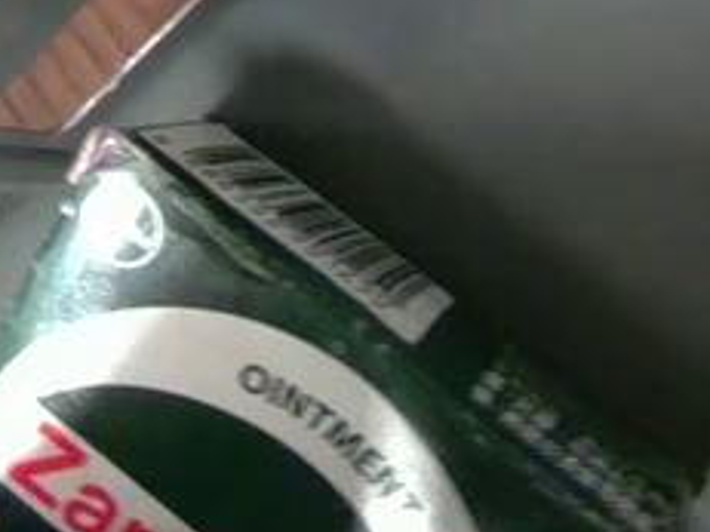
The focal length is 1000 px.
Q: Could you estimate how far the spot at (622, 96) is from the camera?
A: About 9.4 cm
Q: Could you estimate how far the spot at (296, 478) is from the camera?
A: About 8.5 cm
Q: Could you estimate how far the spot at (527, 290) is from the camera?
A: About 9.9 cm
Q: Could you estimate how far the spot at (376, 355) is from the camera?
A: About 8.2 cm
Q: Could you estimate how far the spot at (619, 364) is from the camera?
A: About 9.8 cm
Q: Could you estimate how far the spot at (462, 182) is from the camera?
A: About 9.9 cm
